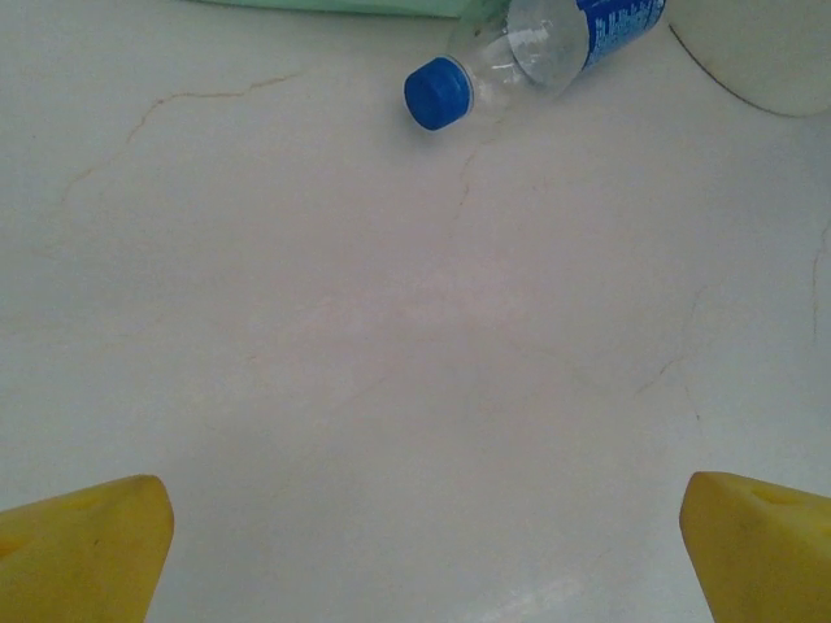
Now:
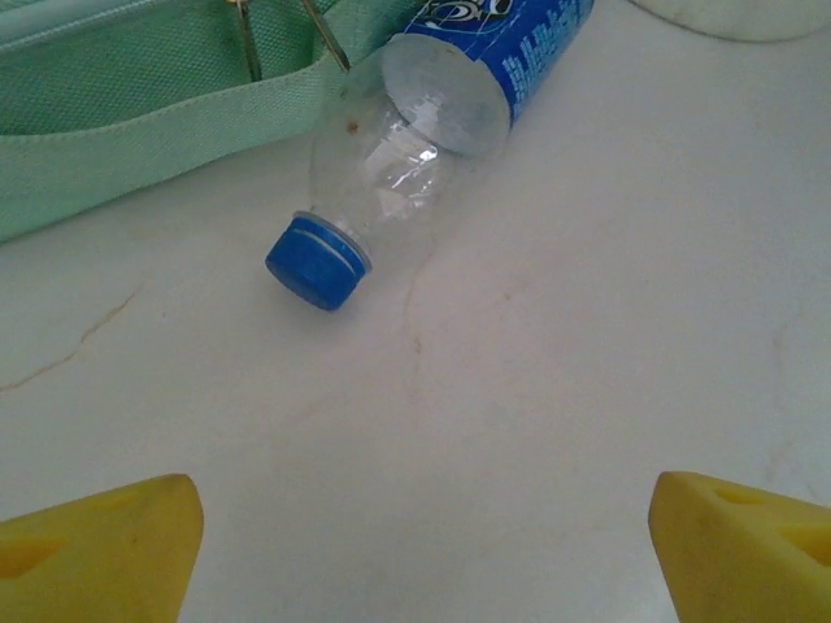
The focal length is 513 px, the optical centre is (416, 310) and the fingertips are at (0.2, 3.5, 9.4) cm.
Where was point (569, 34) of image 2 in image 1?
[637, 30]
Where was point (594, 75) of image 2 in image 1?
[641, 76]
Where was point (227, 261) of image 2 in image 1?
[364, 80]
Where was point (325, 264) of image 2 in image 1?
[450, 90]
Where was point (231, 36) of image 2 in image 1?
out of view
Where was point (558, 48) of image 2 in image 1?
[628, 35]
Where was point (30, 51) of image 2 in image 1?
out of view
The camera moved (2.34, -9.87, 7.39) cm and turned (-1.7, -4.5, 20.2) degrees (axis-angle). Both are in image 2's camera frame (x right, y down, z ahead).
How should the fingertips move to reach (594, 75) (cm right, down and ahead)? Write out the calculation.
Match in image 1: (641, 76)
Lens distortion: small
With the camera's turn undone = (641, 76) rotated by (1.7, 4.5, -20.2) degrees = (590, -24)
Disparity in y = -24 - 75 = -99 px
Pixels from centre = -24 - 310 = -334 px
Depth = (focal length * move down - pixels from centre * move ahead) / disparity = (513 * (-9.87) - (-334) * 7.39) / (-99) = (-5063.31 - (-2468.26)) / (-99) = -2595.05 / (-99) = 26.2 cm
Right of the camera = (x - centre x) * depth / focal length = (594 - 416) * 26.2 / 513 = 9.1 cm
Down from the camera = (y - centre y) * depth / focal length = (75 - 310) * 26.2 / 513 = -12.0 cm
From the fingertips = (right, down, depth) - fingertips = (9.1, -12.0, 26.2) - (0.2, 3.5, 9.4) = (8.9, -15.5, 16.8) cm
Between the fingers? no
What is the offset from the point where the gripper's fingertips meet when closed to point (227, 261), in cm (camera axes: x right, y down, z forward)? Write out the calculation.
Match in image 1: (364, 80)
Lens distortion: small
With the camera's turn undone = (364, 80) rotated by (1.7, 4.5, -20.2) degrees = (324, 90)
Disparity in y = 90 - 261 = -171 px
Pixels from centre = 90 - 310 = -220 px
Depth = (focal length * move down - pixels from centre * move ahead) / disparity = (513 * (-9.87) - (-220) * 7.39) / (-171) = (-5063.31 - (-1625.8)) / (-171) = -3437.51 / (-171) = 20.1 cm
Right of the camera = (x - centre x) * depth / focal length = (227 - 416) * 20.1 / 513 = -7.4 cm
Down from the camera = (y - centre y) * depth / focal length = (261 - 310) * 20.1 / 513 = -1.9 cm
From the fingertips = (right, down, depth) - fingertips = (-7.4, -1.9, 20.1) - (0.2, 3.5, 9.4) = (-7.6, -5.4, 10.7) cm
Between the fingers? no
